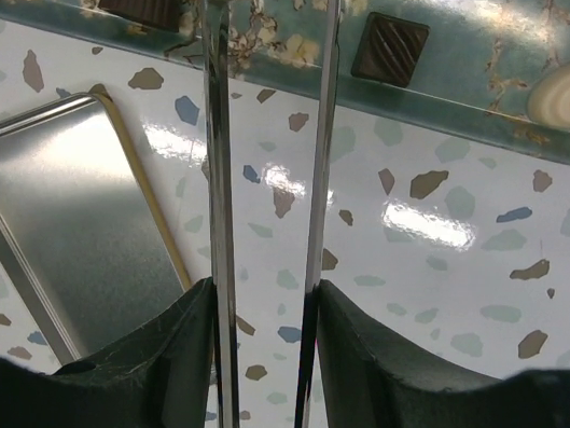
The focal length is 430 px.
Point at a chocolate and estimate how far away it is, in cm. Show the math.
Position in the image: (393, 42)
Endpoints: (361, 42), (418, 59)
Span in pixels = sqrt((418 - 361)^2 + (59 - 42)^2) = 59 px
Physical span ≈ 2.4 cm
Depth = focal length * physical span / span in pixels = 430 * 2.4 / 59 = 17.5 cm
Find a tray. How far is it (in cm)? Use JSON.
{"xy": [49, 185], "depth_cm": 25.4}
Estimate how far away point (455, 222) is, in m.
0.217
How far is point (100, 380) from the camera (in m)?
0.061
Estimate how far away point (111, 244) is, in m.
0.263
